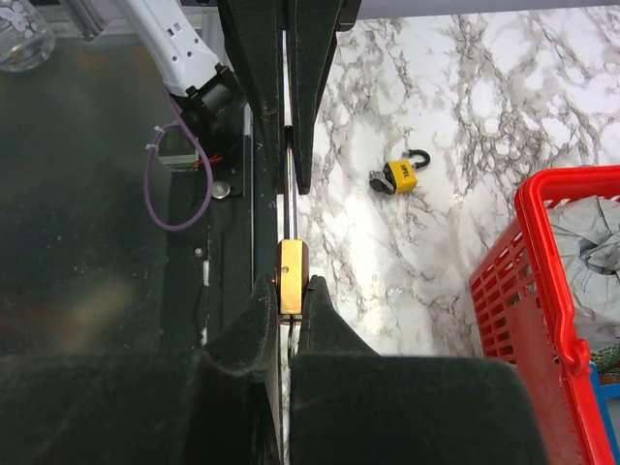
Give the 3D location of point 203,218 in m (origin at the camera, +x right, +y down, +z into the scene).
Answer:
(-0.162, -0.024, 0.567)

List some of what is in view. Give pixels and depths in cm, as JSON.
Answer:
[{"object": "desk", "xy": [417, 77], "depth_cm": 65.1}]

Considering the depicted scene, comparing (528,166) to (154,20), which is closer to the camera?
(154,20)

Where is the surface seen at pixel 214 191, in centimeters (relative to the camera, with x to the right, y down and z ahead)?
(-14.8, -6.5, 57.5)

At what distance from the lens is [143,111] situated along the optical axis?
63.8cm

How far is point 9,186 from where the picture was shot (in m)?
0.59

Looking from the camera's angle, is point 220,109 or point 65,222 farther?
point 65,222

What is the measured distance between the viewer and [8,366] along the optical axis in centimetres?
3.4

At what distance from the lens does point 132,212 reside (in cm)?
57.4

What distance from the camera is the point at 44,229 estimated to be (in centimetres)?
56.7

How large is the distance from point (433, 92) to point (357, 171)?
20.2 centimetres

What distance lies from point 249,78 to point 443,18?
696 millimetres

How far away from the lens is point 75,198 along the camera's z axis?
0.58 m

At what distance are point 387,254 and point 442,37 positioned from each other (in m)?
0.43

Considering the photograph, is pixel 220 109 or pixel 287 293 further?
pixel 220 109

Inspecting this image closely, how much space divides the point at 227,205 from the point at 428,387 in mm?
563

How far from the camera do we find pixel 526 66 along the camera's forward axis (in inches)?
25.77

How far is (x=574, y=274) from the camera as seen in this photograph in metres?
0.30
